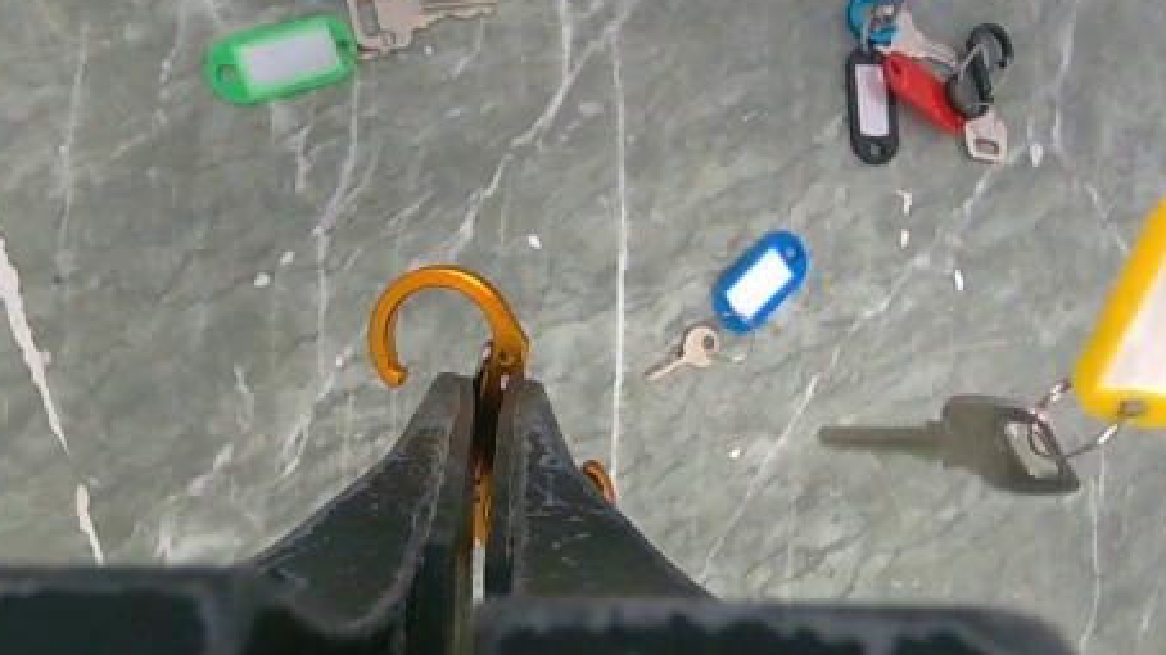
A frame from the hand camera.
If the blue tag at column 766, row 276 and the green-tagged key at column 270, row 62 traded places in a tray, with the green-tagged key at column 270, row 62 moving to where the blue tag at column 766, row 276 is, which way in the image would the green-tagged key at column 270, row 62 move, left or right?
right
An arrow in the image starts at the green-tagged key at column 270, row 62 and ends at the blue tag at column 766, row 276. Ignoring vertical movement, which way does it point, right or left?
right
